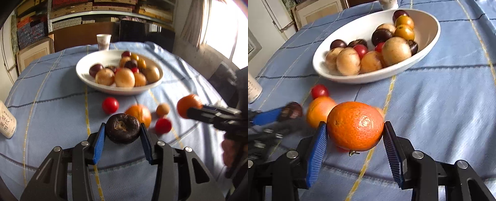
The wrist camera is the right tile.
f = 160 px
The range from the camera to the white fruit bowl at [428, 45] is 0.200 metres.
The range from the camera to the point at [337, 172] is 0.167 metres.
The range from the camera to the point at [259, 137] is 0.127 metres.
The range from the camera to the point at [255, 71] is 1.125 metres.
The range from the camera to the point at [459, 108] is 0.169 metres.
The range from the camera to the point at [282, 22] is 1.297 metres.
